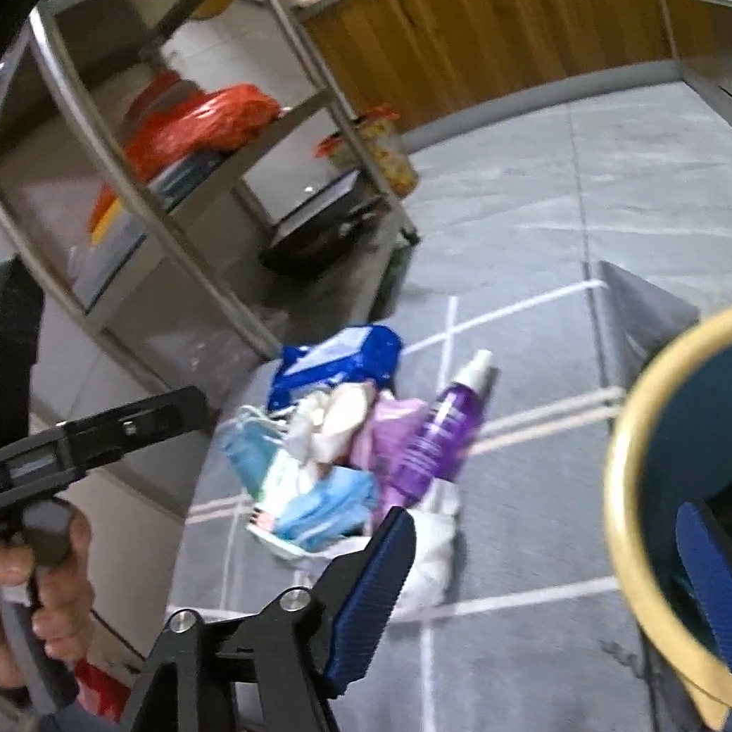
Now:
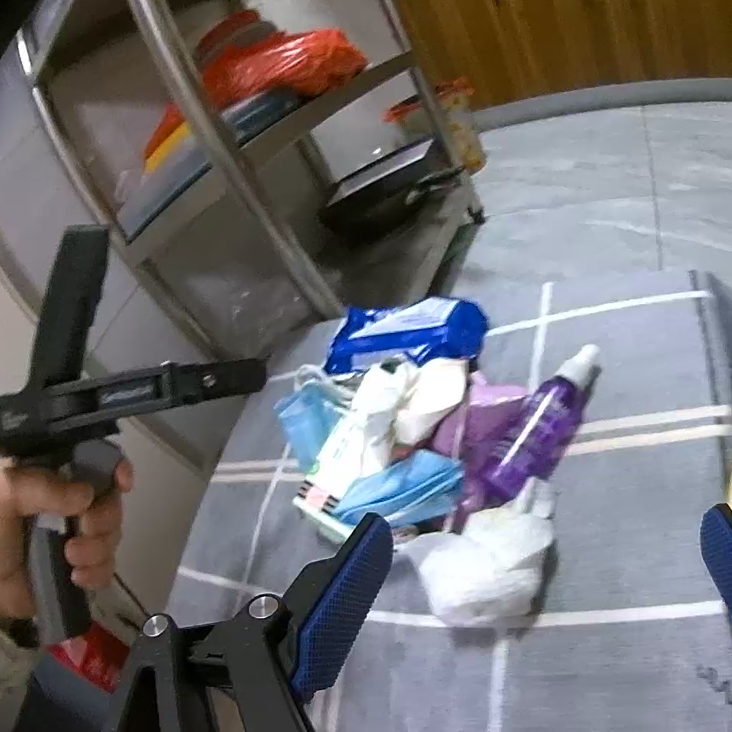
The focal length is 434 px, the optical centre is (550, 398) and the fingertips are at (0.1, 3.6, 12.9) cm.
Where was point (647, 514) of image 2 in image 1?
[545, 500]
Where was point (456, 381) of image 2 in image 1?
[358, 402]
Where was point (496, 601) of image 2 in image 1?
[412, 594]
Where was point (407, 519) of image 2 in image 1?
[334, 529]
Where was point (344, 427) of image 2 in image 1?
[283, 456]
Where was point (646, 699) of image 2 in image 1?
[557, 677]
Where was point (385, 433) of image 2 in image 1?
[305, 456]
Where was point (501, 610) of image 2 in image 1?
[417, 602]
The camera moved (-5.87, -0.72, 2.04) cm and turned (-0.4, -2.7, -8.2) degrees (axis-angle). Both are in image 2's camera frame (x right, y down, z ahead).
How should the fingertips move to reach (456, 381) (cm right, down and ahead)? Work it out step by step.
Match in image 1: (358, 402)
Lens distortion: too large to triangulate
Estimated depth ~ 25.9 cm
Right of the camera = (x - centre x) * depth / focal length = (456 - 550) * 25.9 / 434 = -5.6 cm
Down from the camera = (y - centre y) * depth / focal length = (381 - 398) * 25.9 / 434 = -1.0 cm
From the fingertips = (right, down, depth) - fingertips = (-5.6, -1.0, 25.9) - (0.1, 3.6, 12.9) = (-5.7, -4.6, 13.0) cm
Between the fingers? no
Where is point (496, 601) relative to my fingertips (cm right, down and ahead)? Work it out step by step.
Match in image 1: (412, 594)
Lens distortion: too large to triangulate
Estimated depth ~ 20.6 cm
Right of the camera ~ -2.8 cm
Down from the camera ~ 10.5 cm
From the fingertips = (right, down, depth) - fingertips = (-2.8, 10.5, 20.6) - (0.1, 3.6, 12.9) = (-2.9, 6.9, 7.7) cm
Between the fingers? no
